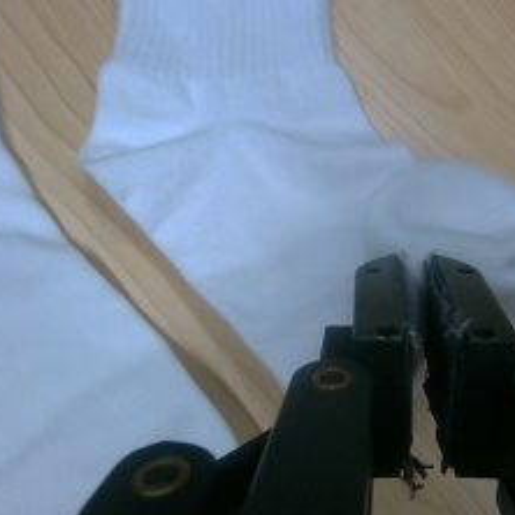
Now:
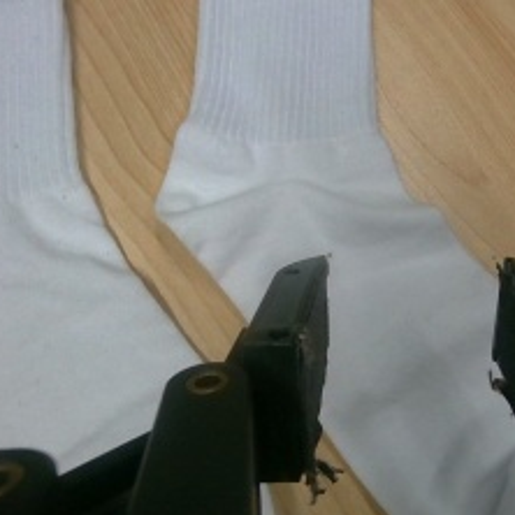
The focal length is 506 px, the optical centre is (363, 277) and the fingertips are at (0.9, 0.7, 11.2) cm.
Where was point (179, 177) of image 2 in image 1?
[108, 127]
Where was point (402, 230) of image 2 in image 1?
[367, 169]
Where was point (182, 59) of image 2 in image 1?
[104, 2]
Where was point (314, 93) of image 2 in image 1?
[255, 22]
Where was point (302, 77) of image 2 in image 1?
[243, 5]
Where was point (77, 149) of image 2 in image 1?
out of view
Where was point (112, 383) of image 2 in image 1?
[62, 375]
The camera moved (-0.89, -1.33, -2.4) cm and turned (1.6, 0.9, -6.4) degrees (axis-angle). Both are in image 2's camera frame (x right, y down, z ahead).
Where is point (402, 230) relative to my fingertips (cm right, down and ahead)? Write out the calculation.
Same point in image 1: (367, 169)
Lens distortion: small
With the camera's turn undone = (367, 169) rotated by (-1.6, -0.9, 6.4) degrees = (370, 184)
Shift in y = 184 - 230 = -46 px
Pixels from centre = 184 - 277 = -93 px
Depth = (focal length · move down - pixels from centre · move ahead) / shift = (506 · (-1.33) - (-93) · (-2.4)) / (-46) = (-672.98 - 223.2) / (-46) = -896.18 / (-46) = 19.5 cm
Right of the camera = (x - centre x) · depth / focal length = (402 - 363) · 19.5 / 506 = 1.5 cm
Down from the camera = (y - centre y) · depth / focal length = (230 - 277) · 19.5 / 506 = -1.8 cm
From the fingertips = (right, down, depth) - fingertips = (1.5, -1.8, 19.5) - (0.9, 0.7, 11.2) = (0.6, -2.5, 8.3) cm
Between the fingers? no
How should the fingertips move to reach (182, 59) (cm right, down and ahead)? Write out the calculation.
Same point in image 1: (104, 2)
Lens distortion: small
With the camera's turn undone = (104, 2) rotated by (-1.6, -0.9, 6.4) degrees = (129, -9)
Shift in y = -9 - 59 = -68 px
Pixels from centre = -9 - 277 = -286 px
Depth = (focal length · move down - pixels from centre · move ahead) / shift = (506 · (-1.33) - (-286) · (-2.4)) / (-68) = (-672.98 - 686.4) / (-68) = -1359.38 / (-68) = 20.0 cm
Right of the camera = (x - centre x) · depth / focal length = (182 - 363) · 20.0 / 506 = -7.2 cm
Down from the camera = (y - centre y) · depth / focal length = (59 - 277) · 20.0 / 506 = -8.6 cm
From the fingertips = (right, down, depth) - fingertips = (-7.2, -8.6, 20.0) - (0.9, 0.7, 11.2) = (-8.1, -9.3, 8.8) cm
Between the fingers? no
